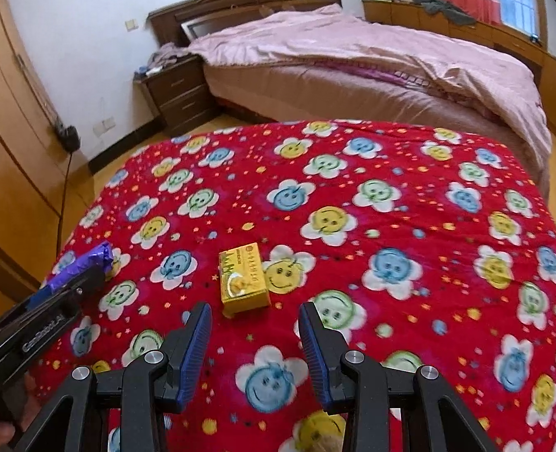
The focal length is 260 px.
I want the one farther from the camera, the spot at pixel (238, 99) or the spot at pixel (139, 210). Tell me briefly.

The spot at pixel (238, 99) is further.

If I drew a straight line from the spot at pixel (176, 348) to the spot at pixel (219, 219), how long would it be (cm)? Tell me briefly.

Roughly 14.3 centimetres in a straight line.

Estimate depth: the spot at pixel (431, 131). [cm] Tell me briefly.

25.6 centimetres, roughly.

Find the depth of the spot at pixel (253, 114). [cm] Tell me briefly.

138.2 centimetres from the camera.

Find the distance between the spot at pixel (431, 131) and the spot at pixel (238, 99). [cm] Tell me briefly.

135.9 centimetres

